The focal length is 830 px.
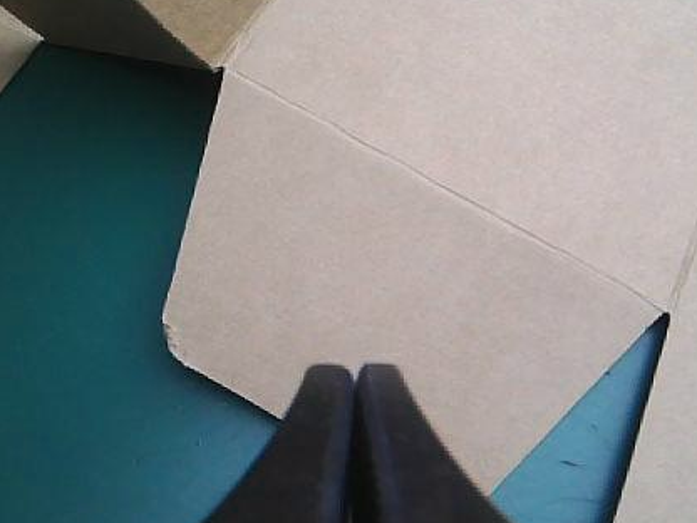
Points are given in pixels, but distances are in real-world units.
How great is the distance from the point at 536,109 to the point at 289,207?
106mm

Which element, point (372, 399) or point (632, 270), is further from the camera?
point (632, 270)

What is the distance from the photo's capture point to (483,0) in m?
0.344

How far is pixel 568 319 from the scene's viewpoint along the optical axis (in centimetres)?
30.1

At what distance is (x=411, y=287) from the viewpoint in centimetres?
30.1

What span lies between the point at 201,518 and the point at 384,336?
0.277 ft

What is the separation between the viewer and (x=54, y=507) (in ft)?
0.880

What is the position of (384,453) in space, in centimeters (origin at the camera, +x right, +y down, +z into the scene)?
(0.4, 2.1, 9.4)

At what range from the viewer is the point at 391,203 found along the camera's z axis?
312 mm

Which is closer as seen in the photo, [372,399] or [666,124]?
[372,399]

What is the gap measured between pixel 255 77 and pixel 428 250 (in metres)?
0.098

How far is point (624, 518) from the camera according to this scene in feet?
0.913

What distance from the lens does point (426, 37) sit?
0.336m

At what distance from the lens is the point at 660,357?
0.298 metres

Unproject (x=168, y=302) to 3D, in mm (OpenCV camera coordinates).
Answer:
(-63, 14, 293)

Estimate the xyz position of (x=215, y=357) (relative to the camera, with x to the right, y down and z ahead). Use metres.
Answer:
(-0.046, 0.033, 0.290)

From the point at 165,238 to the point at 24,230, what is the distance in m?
0.051

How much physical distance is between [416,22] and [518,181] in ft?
0.262

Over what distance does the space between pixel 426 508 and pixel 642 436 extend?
0.748 ft

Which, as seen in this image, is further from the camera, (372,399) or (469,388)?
(469,388)

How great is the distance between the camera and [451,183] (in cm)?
31.4
